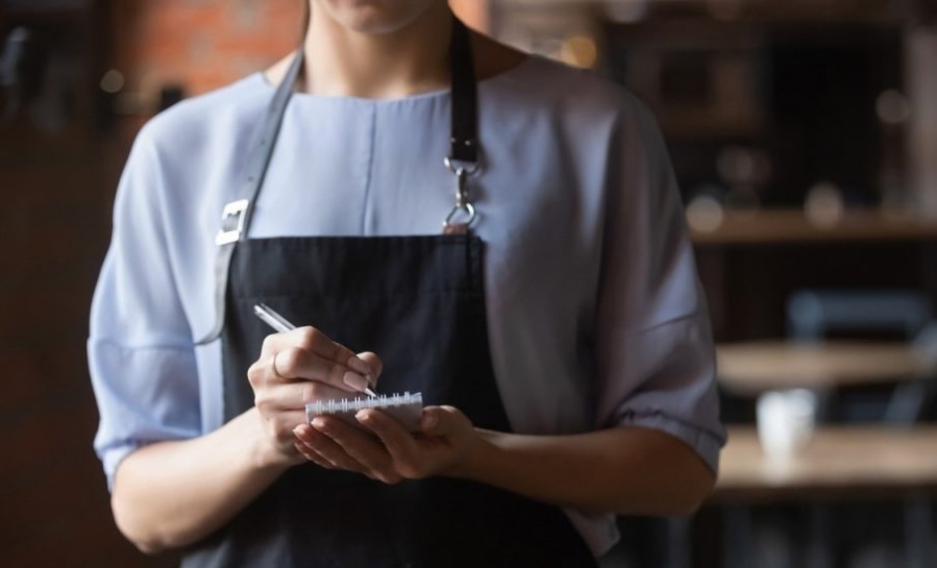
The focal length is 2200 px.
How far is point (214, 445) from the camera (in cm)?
173.5
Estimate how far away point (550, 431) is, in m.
1.76
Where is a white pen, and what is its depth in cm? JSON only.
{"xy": [285, 327], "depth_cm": 169.4}
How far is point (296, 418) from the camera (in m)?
1.60
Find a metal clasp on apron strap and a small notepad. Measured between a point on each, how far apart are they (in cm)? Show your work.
Metal clasp on apron strap: at (462, 198), depth ≈ 174.9 cm
Small notepad: at (383, 402), depth ≈ 154.3 cm
Difference across the image ≈ 16.1 cm
Depth difference = 174.9 - 154.3 = 20.6 cm
Total distance = √(difference across the image² + depth difference²) = √(16.1² + 20.6²) = 26.1 cm
